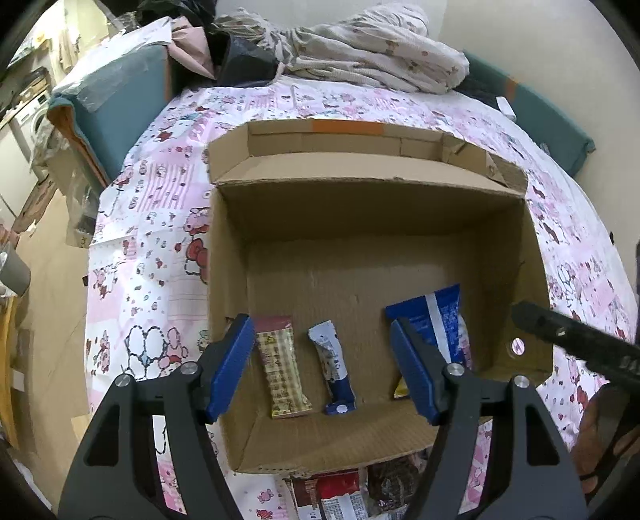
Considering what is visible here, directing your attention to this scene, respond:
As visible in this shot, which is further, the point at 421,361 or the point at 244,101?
the point at 244,101

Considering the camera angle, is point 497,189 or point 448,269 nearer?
point 497,189

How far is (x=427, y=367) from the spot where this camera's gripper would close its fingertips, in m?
0.07

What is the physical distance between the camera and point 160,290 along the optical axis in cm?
23.9

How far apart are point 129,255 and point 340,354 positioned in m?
0.29

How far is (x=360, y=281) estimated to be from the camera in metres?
0.24

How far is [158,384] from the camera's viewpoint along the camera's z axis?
65mm

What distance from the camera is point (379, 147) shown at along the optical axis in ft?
1.02

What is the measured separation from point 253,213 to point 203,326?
13.6cm

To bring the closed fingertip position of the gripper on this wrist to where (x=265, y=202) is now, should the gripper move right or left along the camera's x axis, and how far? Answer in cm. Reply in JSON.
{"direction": "left", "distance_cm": 4.0}

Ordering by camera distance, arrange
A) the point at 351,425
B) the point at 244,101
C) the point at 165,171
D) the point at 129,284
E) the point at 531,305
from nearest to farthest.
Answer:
the point at 531,305 < the point at 351,425 < the point at 129,284 < the point at 165,171 < the point at 244,101

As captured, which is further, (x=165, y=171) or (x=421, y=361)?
(x=165, y=171)

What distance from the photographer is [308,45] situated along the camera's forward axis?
0.67 metres

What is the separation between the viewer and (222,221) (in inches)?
5.97

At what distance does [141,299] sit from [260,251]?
6.34 inches

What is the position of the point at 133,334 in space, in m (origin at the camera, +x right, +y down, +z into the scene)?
(-0.208, 0.087, 0.205)

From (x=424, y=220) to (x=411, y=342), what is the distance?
0.17 m

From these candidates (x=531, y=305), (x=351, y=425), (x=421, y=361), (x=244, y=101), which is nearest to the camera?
(x=421, y=361)

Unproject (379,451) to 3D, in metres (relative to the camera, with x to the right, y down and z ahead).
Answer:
(0.037, 0.124, 0.117)

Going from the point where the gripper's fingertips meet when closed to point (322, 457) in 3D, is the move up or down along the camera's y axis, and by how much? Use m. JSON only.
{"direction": "down", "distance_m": 0.091}

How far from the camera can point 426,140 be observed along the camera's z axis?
0.31 meters

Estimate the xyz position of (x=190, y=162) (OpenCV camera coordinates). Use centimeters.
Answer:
(-22.2, -15.8, 35.3)

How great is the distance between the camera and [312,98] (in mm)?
573

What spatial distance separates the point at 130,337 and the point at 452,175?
0.37 metres

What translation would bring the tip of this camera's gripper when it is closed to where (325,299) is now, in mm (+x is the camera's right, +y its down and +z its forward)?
(4, 6, 101)

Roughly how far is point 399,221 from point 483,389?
0.18 meters

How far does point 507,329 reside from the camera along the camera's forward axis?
20.8 cm
